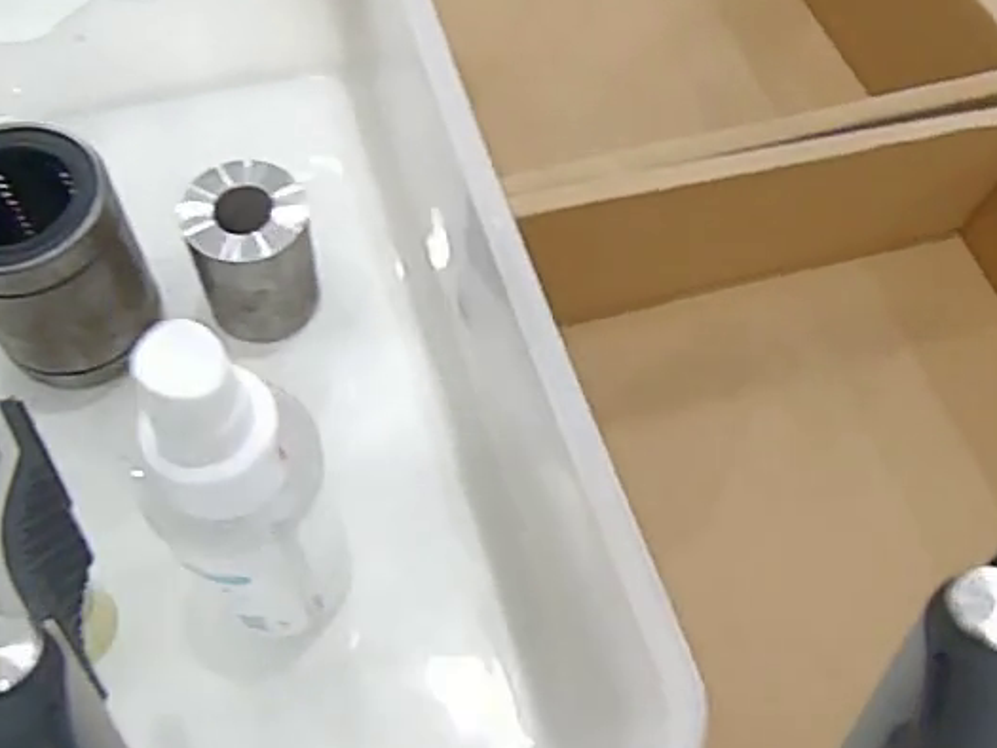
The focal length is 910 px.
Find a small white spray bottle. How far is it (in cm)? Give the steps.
Pixel: (234, 452)
Endpoints: (144, 500), (321, 457)
Apparent size = √((321 − 144)² + (500 − 457)²) = 182 px
Physical size ≈ 3.5 cm
Depth = focal length × physical size ÷ apparent size = 910 × 3.5 ÷ 182 = 17.5 cm
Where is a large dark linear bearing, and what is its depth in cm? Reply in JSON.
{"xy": [14, 209], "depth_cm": 27.2}
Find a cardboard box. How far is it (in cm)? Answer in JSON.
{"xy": [876, 147], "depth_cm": 29.4}
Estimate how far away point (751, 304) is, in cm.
33.7
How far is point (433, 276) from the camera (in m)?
0.31
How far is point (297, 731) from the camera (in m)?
0.26
